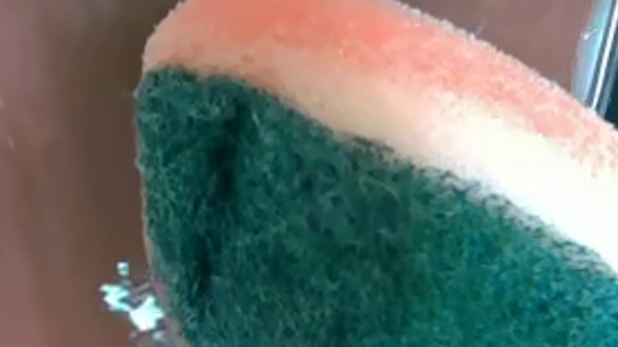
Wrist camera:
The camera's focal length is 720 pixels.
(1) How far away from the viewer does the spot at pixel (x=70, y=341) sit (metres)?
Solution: Around 0.199 m
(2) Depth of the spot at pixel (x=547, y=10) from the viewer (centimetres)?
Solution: Around 17.4 cm
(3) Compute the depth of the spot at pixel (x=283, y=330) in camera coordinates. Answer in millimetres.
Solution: Around 73 mm
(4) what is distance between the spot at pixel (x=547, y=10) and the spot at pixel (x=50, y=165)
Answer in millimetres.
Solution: Around 129 mm
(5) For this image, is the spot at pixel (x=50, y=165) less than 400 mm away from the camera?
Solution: Yes
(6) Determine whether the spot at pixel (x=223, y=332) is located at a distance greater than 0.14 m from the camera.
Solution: No
